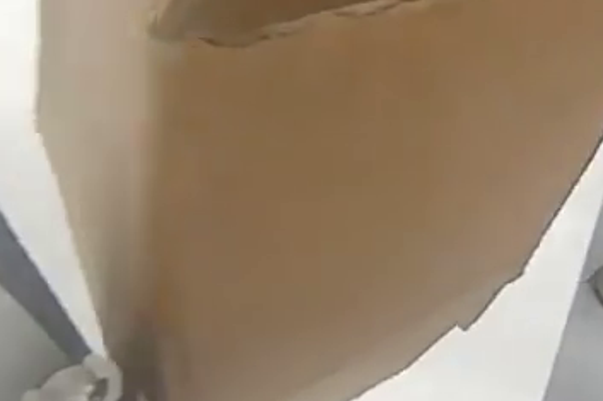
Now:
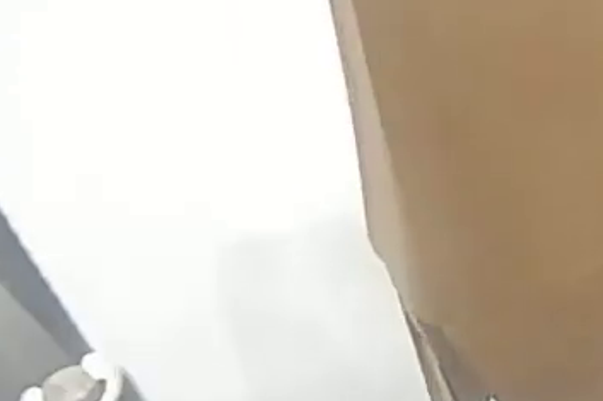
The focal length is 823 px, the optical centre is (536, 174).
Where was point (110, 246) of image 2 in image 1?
out of view
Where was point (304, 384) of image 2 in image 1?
out of view
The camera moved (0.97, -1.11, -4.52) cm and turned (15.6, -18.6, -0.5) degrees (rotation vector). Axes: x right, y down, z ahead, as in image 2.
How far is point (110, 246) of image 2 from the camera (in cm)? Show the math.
Same point in image 1: out of view, so can't triangulate
Estimated depth ≈ 40.9 cm
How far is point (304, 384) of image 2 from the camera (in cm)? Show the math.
Same point in image 1: out of view, so can't triangulate
Estimated depth ≈ 37.8 cm
